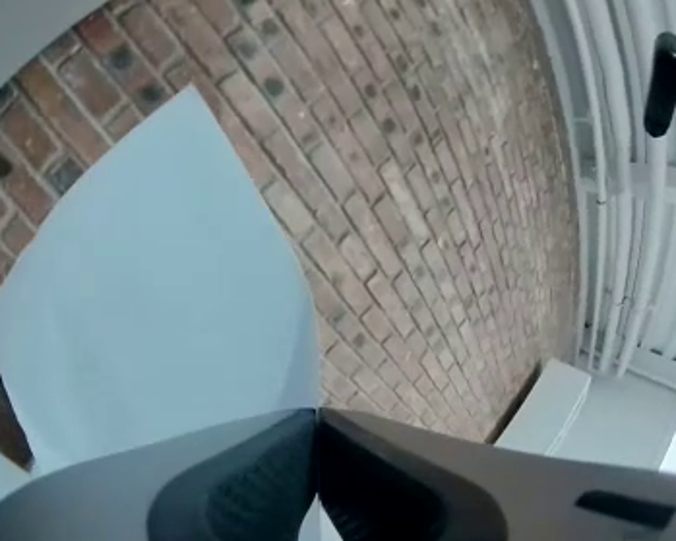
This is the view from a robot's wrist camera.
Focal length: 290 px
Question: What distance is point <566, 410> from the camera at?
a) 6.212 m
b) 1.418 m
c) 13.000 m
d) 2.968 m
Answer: b

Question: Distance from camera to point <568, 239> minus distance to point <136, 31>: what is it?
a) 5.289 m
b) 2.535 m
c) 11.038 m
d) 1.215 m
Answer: d

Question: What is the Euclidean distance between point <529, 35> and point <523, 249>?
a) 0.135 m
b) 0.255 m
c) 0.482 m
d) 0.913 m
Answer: d

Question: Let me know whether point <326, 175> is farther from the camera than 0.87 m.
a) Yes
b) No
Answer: b

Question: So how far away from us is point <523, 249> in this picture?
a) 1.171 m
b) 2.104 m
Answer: a

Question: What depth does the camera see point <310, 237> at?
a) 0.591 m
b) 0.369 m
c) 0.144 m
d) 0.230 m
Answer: a

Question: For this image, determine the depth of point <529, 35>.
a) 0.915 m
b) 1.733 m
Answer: a

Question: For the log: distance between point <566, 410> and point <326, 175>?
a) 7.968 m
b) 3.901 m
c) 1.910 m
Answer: c

